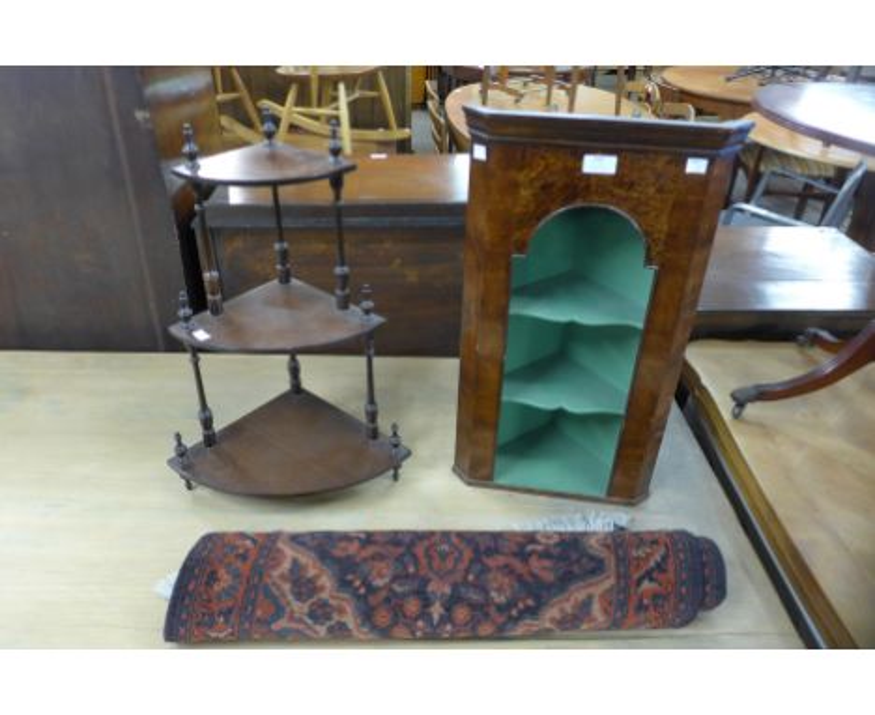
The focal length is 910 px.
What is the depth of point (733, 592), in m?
1.57
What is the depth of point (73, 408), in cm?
193.3
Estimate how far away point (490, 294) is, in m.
1.54
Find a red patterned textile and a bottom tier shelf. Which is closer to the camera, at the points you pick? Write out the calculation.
Red patterned textile: at (440, 583), depth ≈ 152.4 cm
Bottom tier shelf: at (290, 452), depth ≈ 174.6 cm
Compare the depths: 152.4 < 174.6
Closer: red patterned textile
